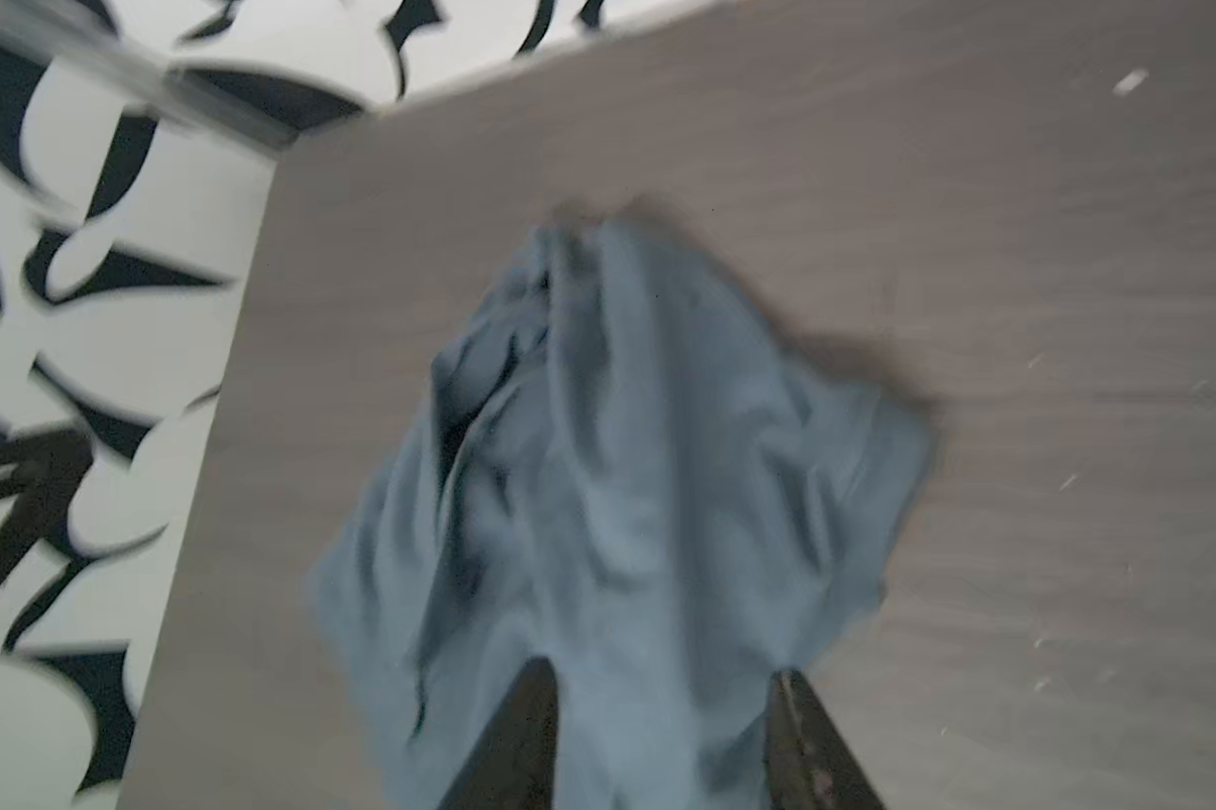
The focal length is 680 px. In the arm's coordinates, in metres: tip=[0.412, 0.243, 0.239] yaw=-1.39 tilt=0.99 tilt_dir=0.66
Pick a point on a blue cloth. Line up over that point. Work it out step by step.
Blue cloth: at (634, 506)
Where the gripper would land: (984, 629)
Error right in the image ≈ -0.124 m
Error up in the image ≈ 0.046 m
Image right, in the arm's axes = (cos(yaw), sin(yaw)) = (cos(-1.39), sin(-1.39)) = (0.180, -0.984)
Image up, in the arm's axes = (-sin(yaw), cos(yaw)) = (0.984, 0.180)
Move = error right × image right + error up × image up = -0.124 × (0.180, -0.984) + 0.046 × (0.984, 0.180) = (0.023, 0.130) m
Target = tip + move = (0.412, 0.243) + (0.023, 0.130) = (0.435, 0.373) m
Length of the move = √(0.023² + 0.130²) = 0.132 m
Lined up already (within 0.02 m)? 0.132 ≥ 0.02, so no
